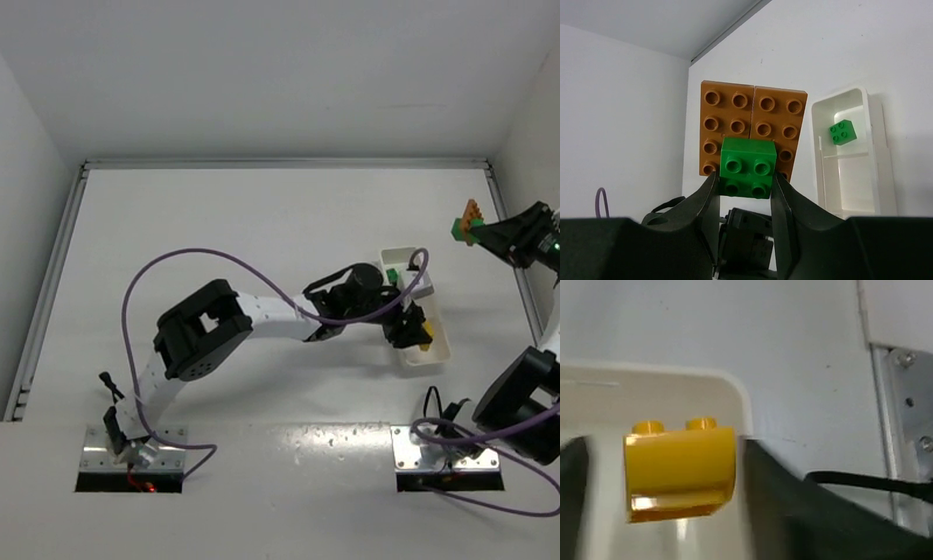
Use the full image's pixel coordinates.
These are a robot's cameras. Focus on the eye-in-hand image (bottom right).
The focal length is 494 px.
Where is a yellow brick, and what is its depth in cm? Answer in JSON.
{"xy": [682, 472], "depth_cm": 13.0}
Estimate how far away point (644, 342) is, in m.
0.288
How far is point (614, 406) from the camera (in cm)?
23.0
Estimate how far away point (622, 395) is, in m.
0.223
